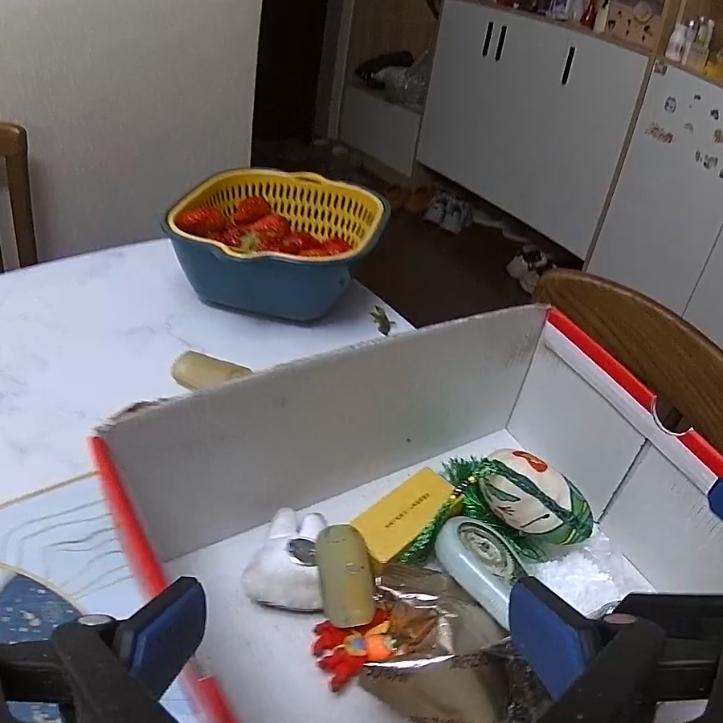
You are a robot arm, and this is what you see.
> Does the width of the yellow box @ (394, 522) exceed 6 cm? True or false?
false
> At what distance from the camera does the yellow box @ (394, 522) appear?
0.324 m
